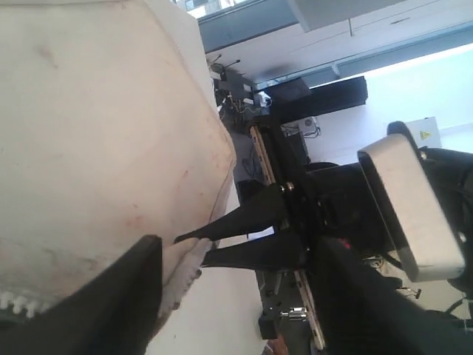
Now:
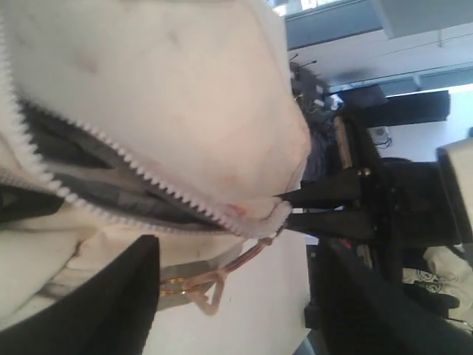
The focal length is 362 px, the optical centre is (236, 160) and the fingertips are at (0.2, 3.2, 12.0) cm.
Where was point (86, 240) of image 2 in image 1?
out of view
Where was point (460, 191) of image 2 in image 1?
[387, 197]
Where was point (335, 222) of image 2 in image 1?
[264, 250]
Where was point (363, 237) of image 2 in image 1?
[297, 261]
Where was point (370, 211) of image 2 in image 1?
[299, 231]
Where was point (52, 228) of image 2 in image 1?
out of view
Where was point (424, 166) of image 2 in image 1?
[348, 170]
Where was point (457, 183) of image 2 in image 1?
[383, 190]
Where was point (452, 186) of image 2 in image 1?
[379, 192]
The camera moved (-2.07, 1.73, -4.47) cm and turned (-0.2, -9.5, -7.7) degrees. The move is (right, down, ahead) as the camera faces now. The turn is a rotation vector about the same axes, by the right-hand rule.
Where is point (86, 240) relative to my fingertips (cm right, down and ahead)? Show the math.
Same point in image 1: out of view, so can't triangulate
Estimated depth ≈ 20.5 cm
Right of the camera = (x − centre x) × depth / focal length = (86 − 236) × 20.5 / 362 = -8.5 cm
Down from the camera = (y − centre y) × depth / focal length = (240 − 160) × 20.5 / 362 = 4.5 cm
From the fingertips = (right, down, depth) − fingertips = (-8.5, 4.5, 20.5) − (0.2, 3.2, 12.0) = (-8.7, 1.3, 8.5) cm
Is that point where the fingertips would close? no
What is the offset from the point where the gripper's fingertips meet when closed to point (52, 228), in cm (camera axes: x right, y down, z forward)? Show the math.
Same point in image 1: out of view, so can't triangulate
Estimated depth ≈ 19.8 cm
Right of the camera ≈ -9.9 cm
Down from the camera ≈ 3.6 cm
From the fingertips = (right, down, depth) − fingertips = (-9.9, 3.6, 19.8) − (0.2, 3.2, 12.0) = (-10.1, 0.4, 7.8) cm
Is that point where the fingertips would close? no
